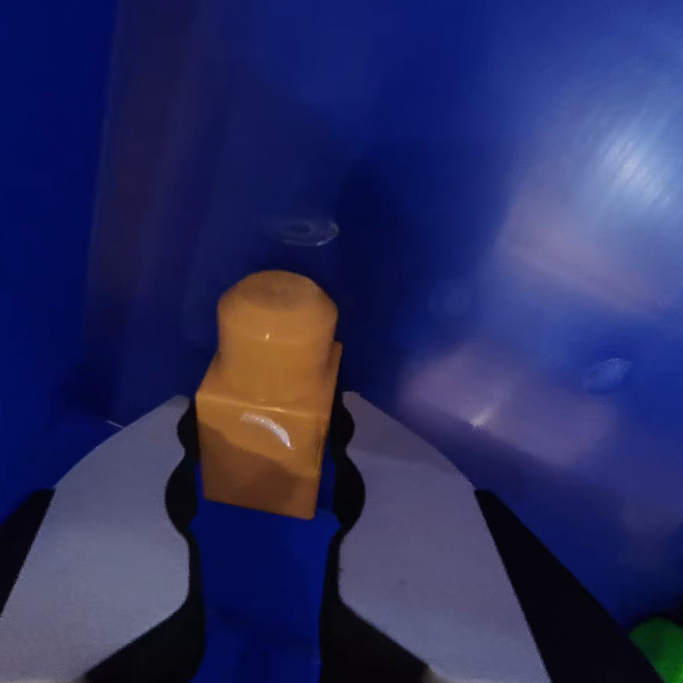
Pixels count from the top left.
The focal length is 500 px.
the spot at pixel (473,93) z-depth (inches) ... 4.2
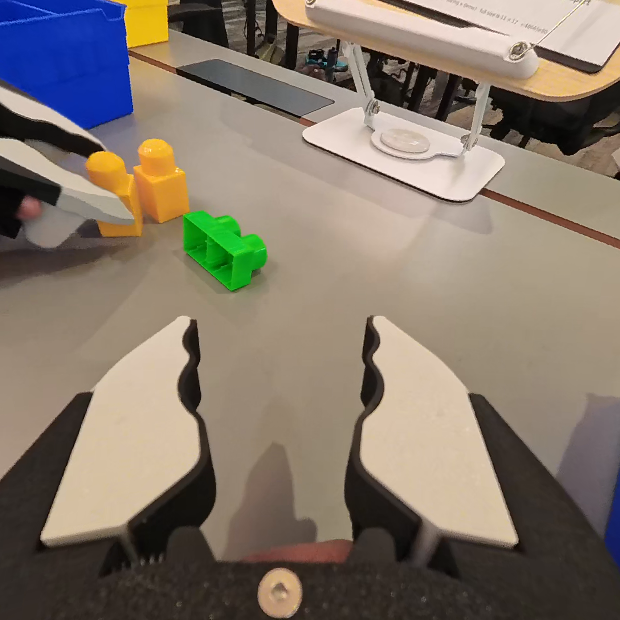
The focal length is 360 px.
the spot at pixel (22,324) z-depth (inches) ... 8.8
